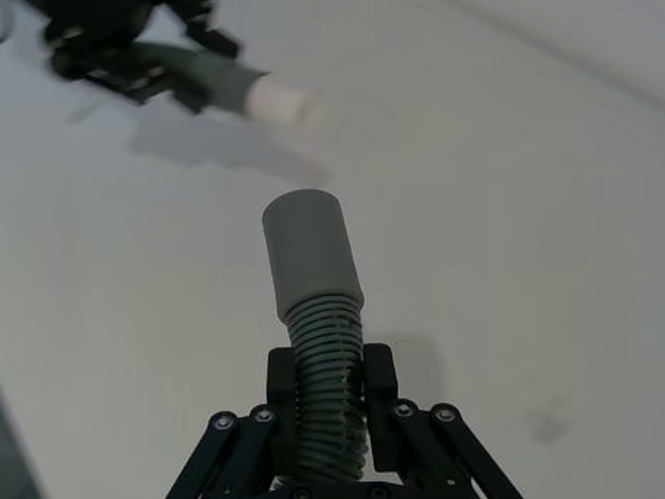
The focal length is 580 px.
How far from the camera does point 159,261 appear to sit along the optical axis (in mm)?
337

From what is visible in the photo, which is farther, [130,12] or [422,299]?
[422,299]

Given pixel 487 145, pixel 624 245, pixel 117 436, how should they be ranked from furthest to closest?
1. pixel 487 145
2. pixel 624 245
3. pixel 117 436

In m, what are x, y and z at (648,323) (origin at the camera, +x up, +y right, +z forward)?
(-0.041, 0.176, 0.326)

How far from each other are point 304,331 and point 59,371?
184 millimetres

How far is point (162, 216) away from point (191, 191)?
29 millimetres

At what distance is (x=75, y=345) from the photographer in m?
0.296

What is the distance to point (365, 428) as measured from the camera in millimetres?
160

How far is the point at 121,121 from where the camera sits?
42.5 cm

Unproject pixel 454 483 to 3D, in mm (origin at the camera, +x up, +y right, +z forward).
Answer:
(-51, 26, 125)

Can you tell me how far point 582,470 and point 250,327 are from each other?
176 millimetres

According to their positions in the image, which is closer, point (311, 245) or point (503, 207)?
point (311, 245)

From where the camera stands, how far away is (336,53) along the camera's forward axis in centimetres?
50.1

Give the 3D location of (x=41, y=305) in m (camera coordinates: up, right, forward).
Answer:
(-0.031, -0.162, 0.312)

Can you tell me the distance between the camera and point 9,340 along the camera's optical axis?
0.296 metres

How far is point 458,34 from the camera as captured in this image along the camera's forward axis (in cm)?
52.9

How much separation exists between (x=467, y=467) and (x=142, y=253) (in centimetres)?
25.8

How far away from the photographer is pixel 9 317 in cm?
30.5

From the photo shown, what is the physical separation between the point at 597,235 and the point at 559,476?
0.540 ft

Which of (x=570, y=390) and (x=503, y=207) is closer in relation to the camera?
(x=570, y=390)

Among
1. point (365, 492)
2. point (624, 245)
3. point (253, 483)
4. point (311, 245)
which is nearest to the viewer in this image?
point (365, 492)

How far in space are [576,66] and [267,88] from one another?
345 millimetres

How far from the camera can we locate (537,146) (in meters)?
0.423
